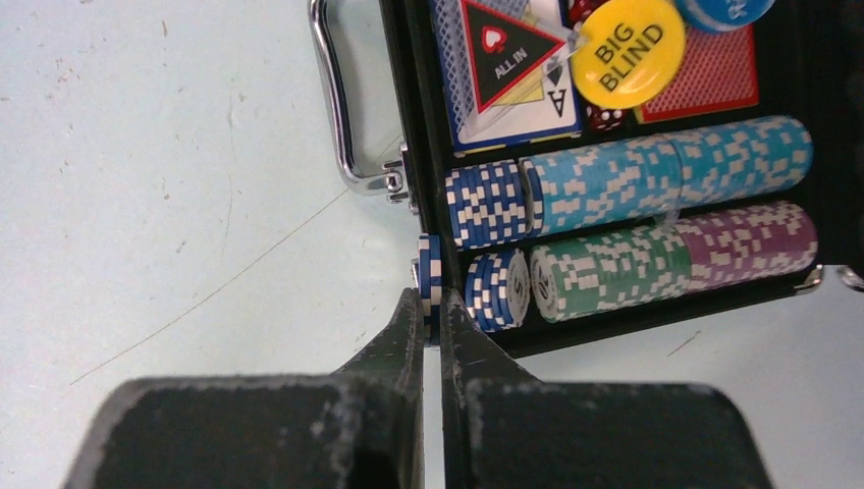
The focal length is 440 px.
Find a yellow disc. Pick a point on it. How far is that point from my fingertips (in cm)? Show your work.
Where the fingertips would meet: pixel (434, 296), depth ≈ 14.9 cm
Yellow disc: pixel (628, 58), depth ≈ 20.0 cm
Forward = object depth − fingertip depth = 20.0 − 14.9 = 5.1 cm
Right of the fingertips ≈ 8.9 cm
Down from the fingertips ≈ -10.3 cm
Total distance = √(forward² + right² + down²) = √(5.1² + 8.9² + (-10.3)²) = 14.5 cm
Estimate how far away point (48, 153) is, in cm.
21.9
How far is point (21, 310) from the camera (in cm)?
22.4
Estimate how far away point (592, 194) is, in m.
0.200
